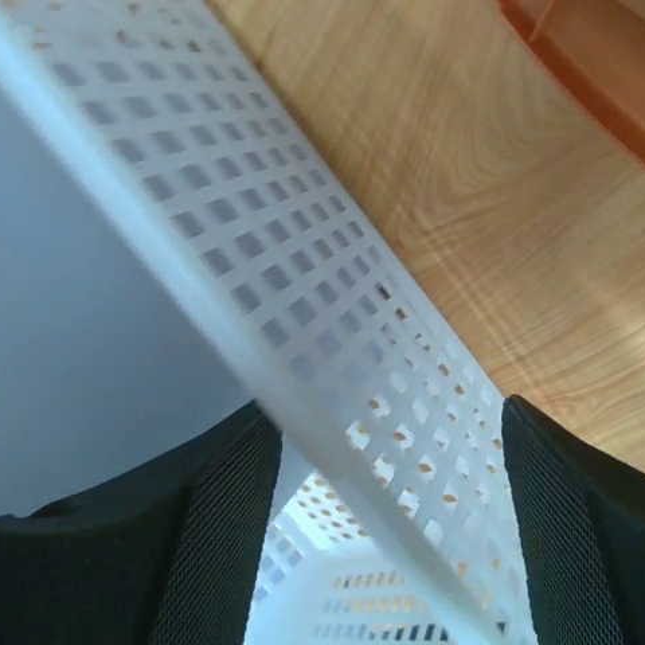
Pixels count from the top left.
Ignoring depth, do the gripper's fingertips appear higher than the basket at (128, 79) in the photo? no
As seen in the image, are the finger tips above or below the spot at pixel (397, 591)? above
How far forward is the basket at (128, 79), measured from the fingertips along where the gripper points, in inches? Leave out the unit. 1.8
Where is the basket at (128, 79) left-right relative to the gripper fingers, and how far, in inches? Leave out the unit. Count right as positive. -2.4
